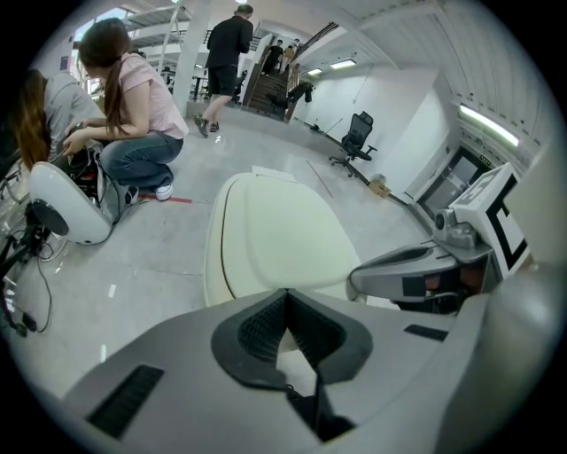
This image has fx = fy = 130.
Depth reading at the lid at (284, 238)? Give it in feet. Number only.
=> 0.5
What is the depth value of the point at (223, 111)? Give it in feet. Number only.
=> 5.8
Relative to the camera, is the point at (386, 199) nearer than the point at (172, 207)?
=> No.
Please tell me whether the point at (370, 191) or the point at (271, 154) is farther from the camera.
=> point at (370, 191)
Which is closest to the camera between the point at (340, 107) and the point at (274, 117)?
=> point at (274, 117)
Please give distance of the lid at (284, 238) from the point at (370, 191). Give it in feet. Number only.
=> 8.6
